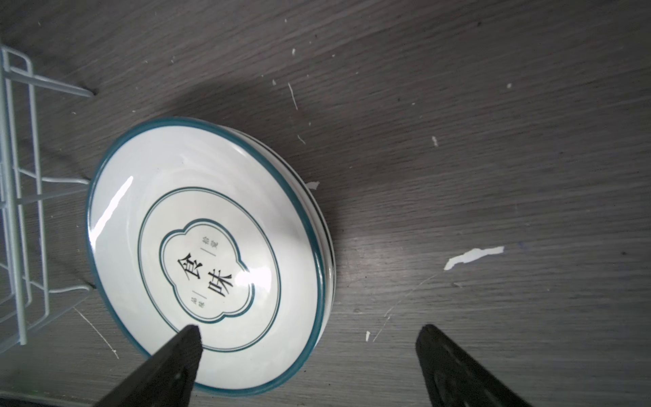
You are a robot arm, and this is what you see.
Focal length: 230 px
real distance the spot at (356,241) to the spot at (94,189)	18.0 cm.
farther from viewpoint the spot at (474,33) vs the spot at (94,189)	The spot at (94,189).
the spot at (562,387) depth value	14.3 cm.
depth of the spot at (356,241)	15.8 cm.
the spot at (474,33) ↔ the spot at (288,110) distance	10.9 cm.
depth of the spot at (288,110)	15.2 cm.
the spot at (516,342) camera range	14.5 cm.
